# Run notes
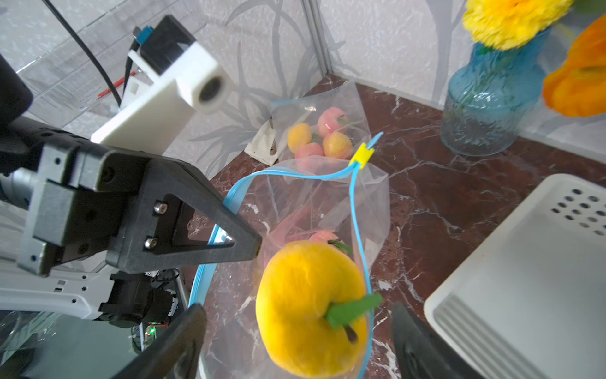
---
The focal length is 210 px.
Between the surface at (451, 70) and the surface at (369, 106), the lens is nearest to the surface at (451, 70).
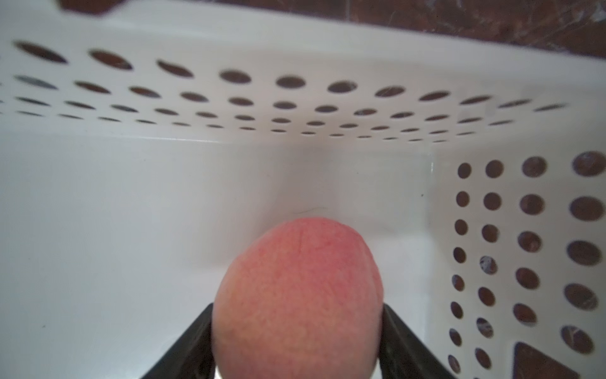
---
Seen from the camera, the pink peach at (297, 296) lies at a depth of 2.8 inches.
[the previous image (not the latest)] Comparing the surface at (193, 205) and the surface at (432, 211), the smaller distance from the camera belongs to the surface at (193, 205).
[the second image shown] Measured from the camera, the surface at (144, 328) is 4.5 inches away.
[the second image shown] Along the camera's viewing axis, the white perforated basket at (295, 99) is 2.8 inches out.
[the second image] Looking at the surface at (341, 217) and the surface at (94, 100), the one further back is the surface at (341, 217).
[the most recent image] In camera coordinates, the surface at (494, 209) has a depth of 4.1 inches.
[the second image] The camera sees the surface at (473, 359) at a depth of 4.5 inches.
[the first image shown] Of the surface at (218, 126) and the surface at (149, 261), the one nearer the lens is the surface at (149, 261).
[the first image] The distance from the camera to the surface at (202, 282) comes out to 5.8 inches.
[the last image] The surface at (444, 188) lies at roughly 5.0 inches from the camera.
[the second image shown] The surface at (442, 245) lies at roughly 5.1 inches from the camera.
